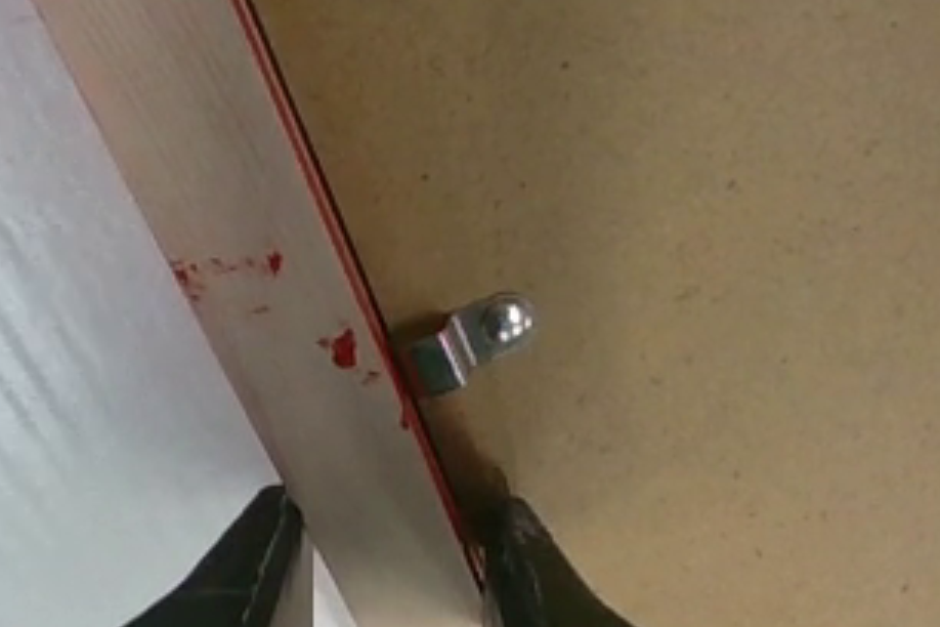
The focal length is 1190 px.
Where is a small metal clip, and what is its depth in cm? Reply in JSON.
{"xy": [496, 324], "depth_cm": 14.0}
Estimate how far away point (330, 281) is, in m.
0.129
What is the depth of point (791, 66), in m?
0.128
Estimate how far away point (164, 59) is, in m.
0.118
